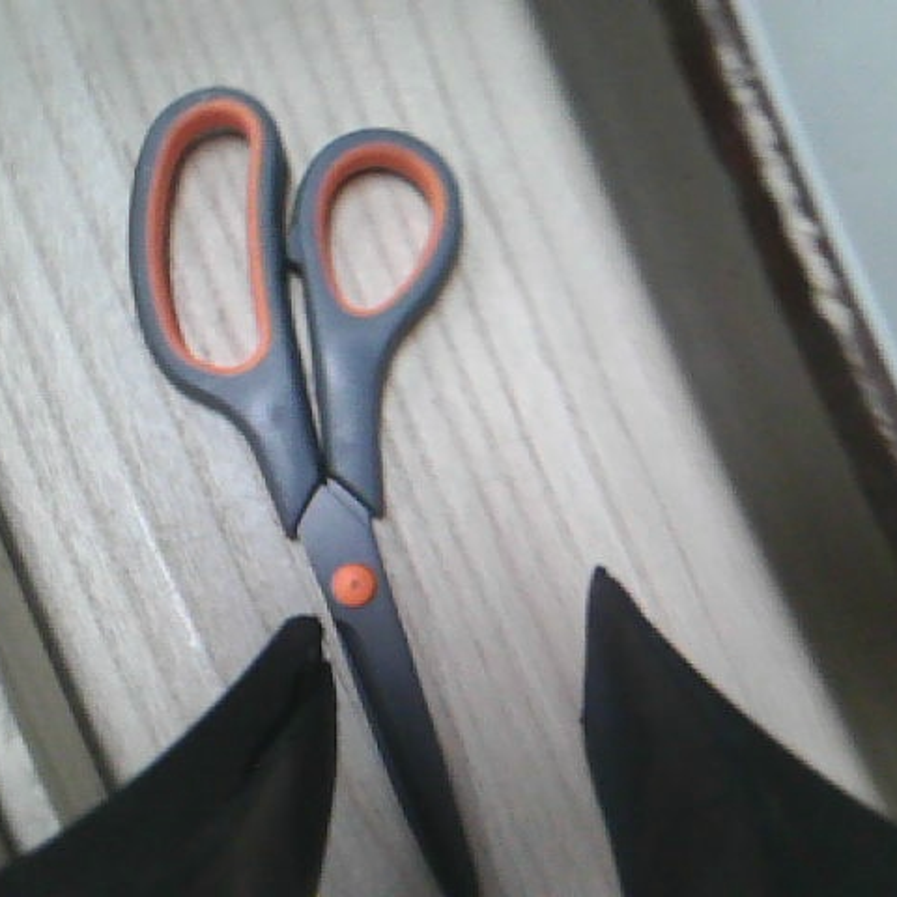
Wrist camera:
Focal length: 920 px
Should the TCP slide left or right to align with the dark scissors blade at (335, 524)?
Left.

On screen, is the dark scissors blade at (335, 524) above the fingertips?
Yes.

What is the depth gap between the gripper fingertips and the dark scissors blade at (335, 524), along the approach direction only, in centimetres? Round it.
About 9 centimetres.

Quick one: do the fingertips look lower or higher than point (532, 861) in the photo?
Higher.

